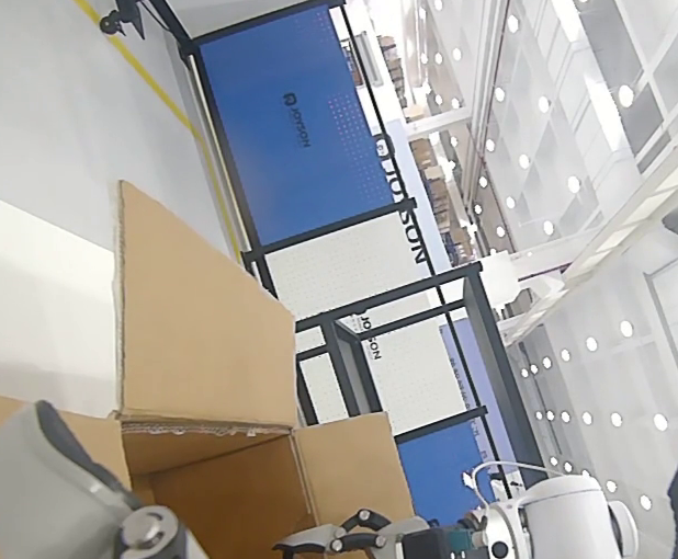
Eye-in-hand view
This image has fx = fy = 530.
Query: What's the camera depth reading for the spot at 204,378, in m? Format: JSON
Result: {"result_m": 0.35}
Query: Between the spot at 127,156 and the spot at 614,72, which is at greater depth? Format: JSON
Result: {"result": "spot at 614,72"}
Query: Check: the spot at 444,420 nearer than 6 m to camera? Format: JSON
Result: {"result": true}
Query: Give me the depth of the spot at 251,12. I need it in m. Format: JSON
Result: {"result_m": 4.10}
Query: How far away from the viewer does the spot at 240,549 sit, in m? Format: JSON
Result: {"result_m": 0.51}
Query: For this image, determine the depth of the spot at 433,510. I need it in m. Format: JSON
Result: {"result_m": 3.02}
